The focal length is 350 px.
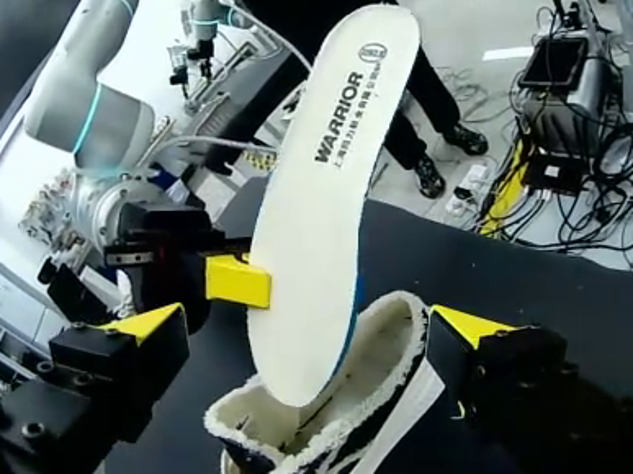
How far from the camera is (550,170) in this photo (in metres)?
0.901

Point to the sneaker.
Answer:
(332, 451)

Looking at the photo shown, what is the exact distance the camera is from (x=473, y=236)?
0.913ft

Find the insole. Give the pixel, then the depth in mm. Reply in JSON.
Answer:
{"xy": [332, 198], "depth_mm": 162}

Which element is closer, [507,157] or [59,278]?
[507,157]

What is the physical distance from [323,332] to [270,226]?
0.066 meters

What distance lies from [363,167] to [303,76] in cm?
127.4

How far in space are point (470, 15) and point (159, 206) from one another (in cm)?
260.8

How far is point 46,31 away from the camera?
9.004ft

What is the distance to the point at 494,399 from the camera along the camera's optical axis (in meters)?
0.060

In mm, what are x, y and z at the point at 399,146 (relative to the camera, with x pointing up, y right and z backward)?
(363, 341, -1343)

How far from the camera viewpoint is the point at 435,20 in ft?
7.355

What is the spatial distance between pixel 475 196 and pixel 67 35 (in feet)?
4.250

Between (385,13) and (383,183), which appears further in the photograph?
(383,183)

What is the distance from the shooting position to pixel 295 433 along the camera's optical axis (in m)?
0.244

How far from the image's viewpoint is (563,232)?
81.6 centimetres

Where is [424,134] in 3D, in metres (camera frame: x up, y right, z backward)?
(0.502, 0.546, -1.623)

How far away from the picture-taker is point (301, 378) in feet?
0.572

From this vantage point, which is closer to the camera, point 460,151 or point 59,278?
point 460,151
